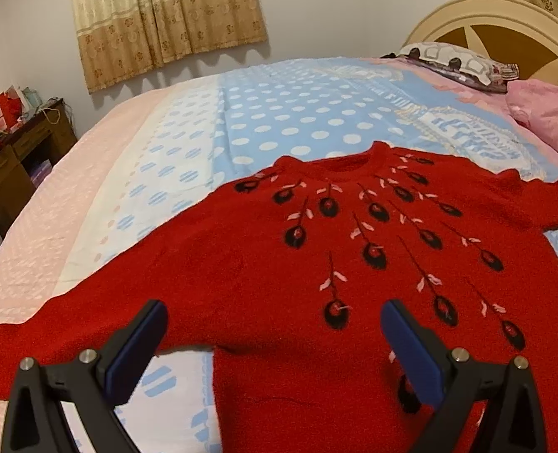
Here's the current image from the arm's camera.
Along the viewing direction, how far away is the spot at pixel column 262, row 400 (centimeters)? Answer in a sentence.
In camera coordinates, the spot at pixel column 262, row 400 has a depth of 13.4 cm.

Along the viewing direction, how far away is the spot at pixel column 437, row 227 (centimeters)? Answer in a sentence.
In camera coordinates, the spot at pixel column 437, row 227 has a depth of 22.3 cm.

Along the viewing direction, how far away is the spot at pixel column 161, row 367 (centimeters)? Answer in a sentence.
In camera coordinates, the spot at pixel column 161, row 367 has a depth of 16.0 cm.

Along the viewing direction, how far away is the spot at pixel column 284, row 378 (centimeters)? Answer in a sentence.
In camera coordinates, the spot at pixel column 284, row 378 has a depth of 14.4 cm.

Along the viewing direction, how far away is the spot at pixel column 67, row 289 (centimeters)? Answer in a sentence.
In camera coordinates, the spot at pixel column 67, row 289 has a depth of 22.1 cm.

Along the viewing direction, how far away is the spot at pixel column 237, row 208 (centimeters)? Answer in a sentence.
In camera coordinates, the spot at pixel column 237, row 208 has a depth of 27.8 cm.

